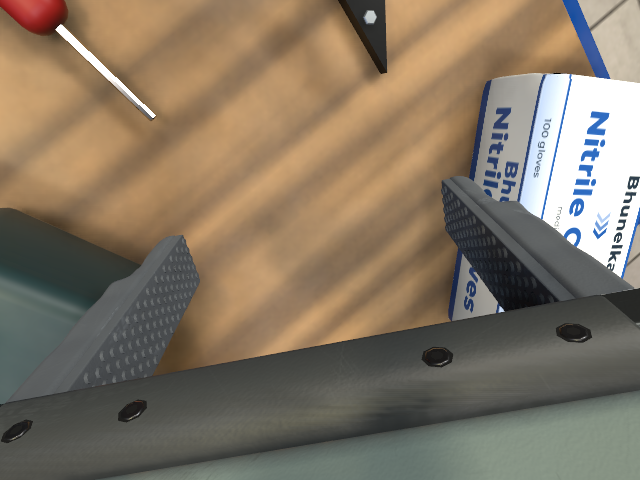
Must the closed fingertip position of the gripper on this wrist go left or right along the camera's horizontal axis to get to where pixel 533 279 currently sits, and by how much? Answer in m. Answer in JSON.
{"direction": "right", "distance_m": 0.052}

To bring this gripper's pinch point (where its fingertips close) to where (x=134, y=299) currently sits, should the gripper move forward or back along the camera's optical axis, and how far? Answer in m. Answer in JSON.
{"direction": "back", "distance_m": 0.049}

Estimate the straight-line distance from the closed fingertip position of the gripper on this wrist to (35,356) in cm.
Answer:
15.4

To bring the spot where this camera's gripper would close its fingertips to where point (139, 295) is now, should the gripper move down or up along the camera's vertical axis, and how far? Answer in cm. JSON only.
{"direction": "down", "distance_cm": 2.1}

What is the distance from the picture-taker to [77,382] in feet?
0.339

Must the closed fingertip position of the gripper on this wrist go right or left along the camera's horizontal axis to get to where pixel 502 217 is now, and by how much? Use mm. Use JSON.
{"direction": "right", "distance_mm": 58}

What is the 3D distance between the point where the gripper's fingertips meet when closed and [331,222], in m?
0.160

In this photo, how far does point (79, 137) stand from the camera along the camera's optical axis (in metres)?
0.280

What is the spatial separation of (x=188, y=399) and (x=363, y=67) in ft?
0.975

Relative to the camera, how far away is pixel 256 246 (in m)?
0.333

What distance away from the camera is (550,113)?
0.297 m

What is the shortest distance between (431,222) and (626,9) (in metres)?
1.606

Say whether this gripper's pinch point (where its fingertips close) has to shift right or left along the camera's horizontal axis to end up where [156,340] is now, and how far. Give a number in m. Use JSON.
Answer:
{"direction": "left", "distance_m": 0.053}

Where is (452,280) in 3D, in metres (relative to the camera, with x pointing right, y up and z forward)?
(0.121, -0.037, 0.393)

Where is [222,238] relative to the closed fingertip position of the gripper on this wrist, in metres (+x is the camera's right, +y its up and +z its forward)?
(-0.071, -0.002, 0.138)

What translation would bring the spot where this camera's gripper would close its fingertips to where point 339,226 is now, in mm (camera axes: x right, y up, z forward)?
(18, 8, 162)

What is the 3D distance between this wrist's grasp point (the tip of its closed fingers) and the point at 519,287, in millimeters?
93

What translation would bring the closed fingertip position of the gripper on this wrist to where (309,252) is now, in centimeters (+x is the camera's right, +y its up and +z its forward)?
(-0.6, -1.3, 16.1)

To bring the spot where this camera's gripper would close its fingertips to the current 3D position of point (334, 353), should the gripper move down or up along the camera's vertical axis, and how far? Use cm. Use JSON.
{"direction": "down", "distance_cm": 2.2}
